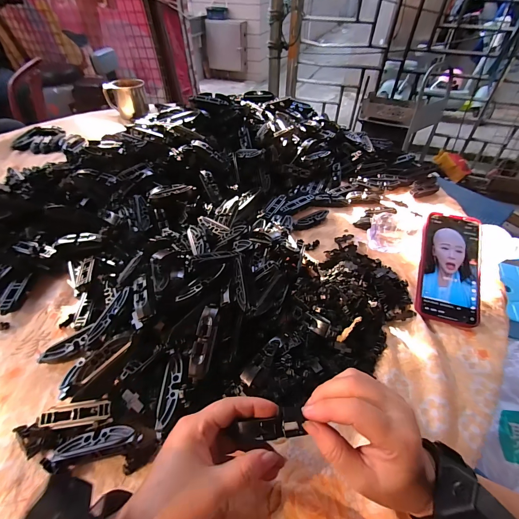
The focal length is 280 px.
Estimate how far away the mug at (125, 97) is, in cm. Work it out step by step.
Opposite edges: (103, 96), (146, 96)
Actual span across the line of sight ≈ 12.7 cm
Span in pixels = 146 - 103 = 43 px
Depth = focal length · actual span / span in pixels = 280 · 12.7 / 43 = 82.7 cm
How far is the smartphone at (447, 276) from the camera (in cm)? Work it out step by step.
Opposite edges: (456, 215), (445, 322)
Actual span across the line of sight ≈ 14.9 cm
Span in pixels = √((456 - 445)² + (322 - 215)²) = 108 px
Depth = focal length · actual span / span in pixels = 280 · 14.9 / 108 = 38.6 cm
